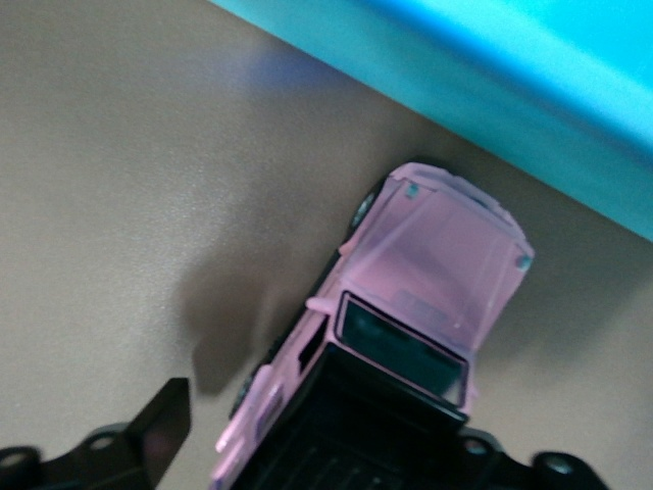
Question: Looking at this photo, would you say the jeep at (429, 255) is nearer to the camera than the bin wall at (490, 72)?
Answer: nope

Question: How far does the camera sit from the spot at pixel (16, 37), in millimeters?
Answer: 124 millimeters

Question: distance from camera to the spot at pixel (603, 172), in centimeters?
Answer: 9 centimeters

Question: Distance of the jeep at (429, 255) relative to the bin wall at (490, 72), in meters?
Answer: 0.06 meters

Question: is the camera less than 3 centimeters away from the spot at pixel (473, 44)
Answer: nope

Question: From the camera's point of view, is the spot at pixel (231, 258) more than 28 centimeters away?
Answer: nope

